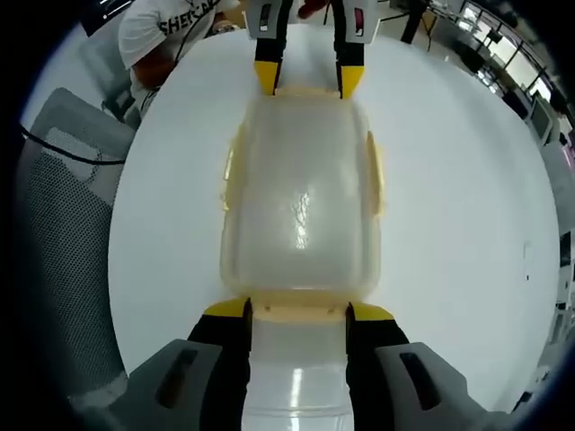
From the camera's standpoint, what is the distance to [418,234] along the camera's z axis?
13.1cm

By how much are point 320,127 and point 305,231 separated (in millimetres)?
91

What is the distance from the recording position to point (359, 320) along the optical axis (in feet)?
0.26

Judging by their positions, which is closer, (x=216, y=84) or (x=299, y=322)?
(x=299, y=322)

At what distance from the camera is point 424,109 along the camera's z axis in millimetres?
165

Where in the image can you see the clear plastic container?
(301,197)

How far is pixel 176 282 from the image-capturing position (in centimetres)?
12.6

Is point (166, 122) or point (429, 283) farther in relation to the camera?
point (166, 122)

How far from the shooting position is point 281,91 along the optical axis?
161 millimetres

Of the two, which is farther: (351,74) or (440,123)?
(440,123)

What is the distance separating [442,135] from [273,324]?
0.26 m

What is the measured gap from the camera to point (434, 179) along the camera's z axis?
0.468 ft

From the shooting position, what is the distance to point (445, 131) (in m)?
0.16

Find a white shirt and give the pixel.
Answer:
[166, 27]

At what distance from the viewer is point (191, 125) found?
0.526 ft

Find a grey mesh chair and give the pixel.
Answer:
(63, 215)

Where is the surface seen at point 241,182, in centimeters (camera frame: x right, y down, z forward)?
(-4.1, -2.8, 14.1)

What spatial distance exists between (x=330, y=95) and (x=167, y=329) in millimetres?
267

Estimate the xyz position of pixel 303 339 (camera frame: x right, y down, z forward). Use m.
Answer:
(0.006, 0.086, 0.116)

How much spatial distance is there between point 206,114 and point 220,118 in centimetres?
2.2
